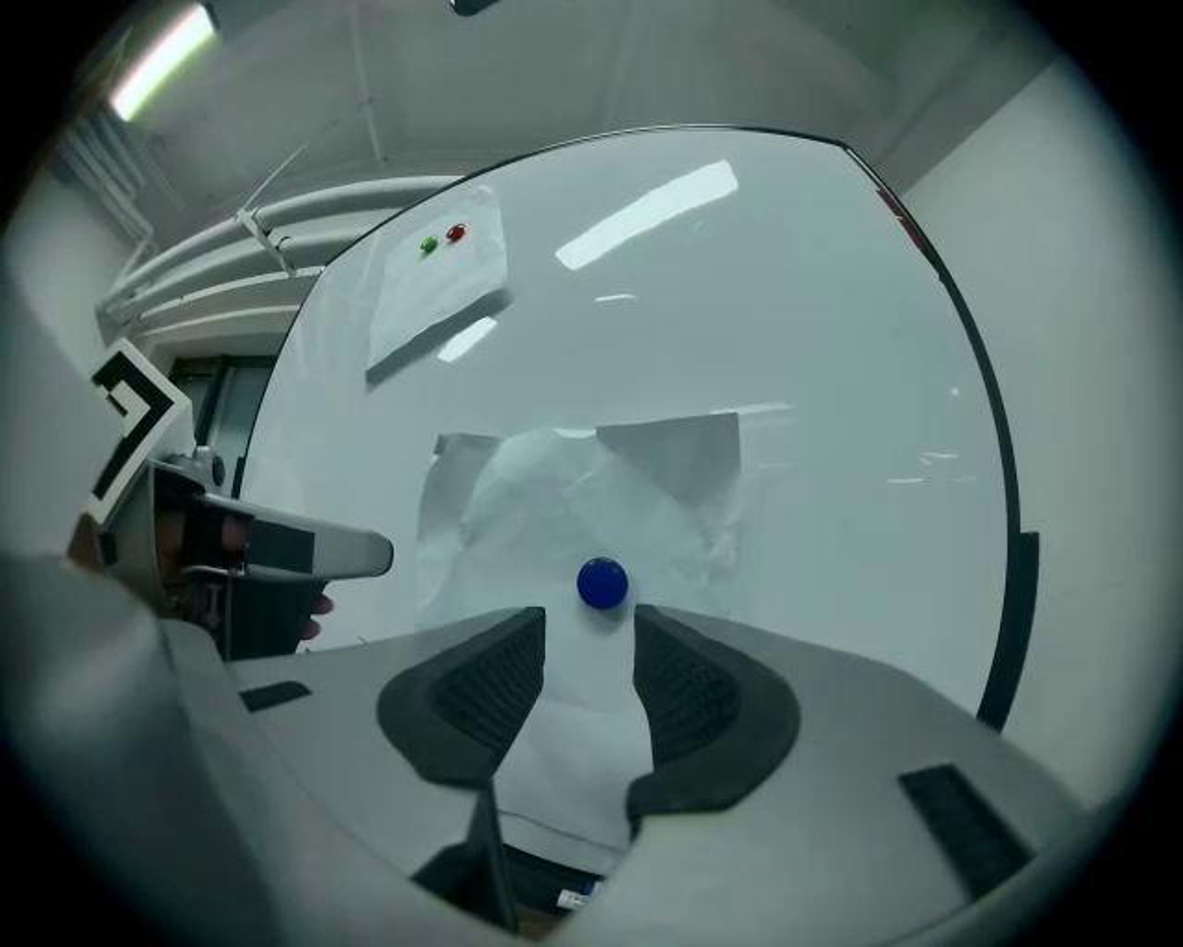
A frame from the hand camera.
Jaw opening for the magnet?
Just about 2.8 centimeters.
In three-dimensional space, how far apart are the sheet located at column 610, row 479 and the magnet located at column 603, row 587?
Looks like 6.3 centimeters.
